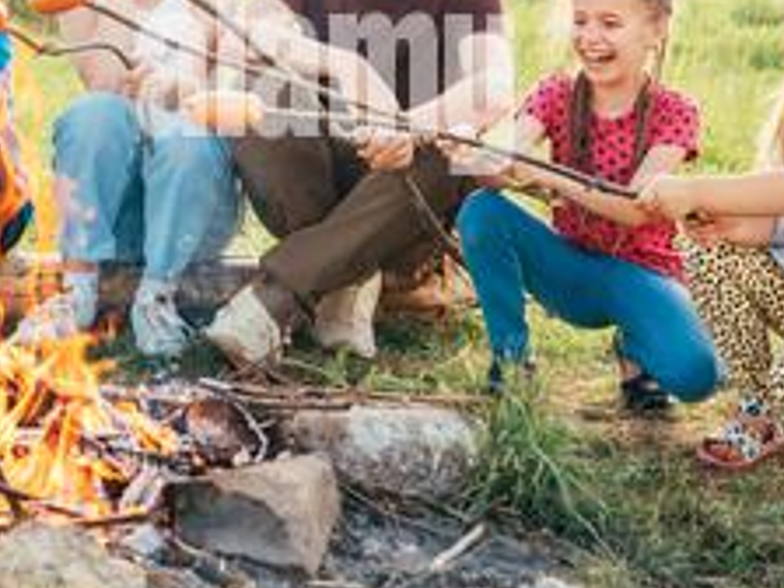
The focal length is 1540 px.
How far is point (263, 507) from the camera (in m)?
3.10
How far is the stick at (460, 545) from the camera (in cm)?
315.6
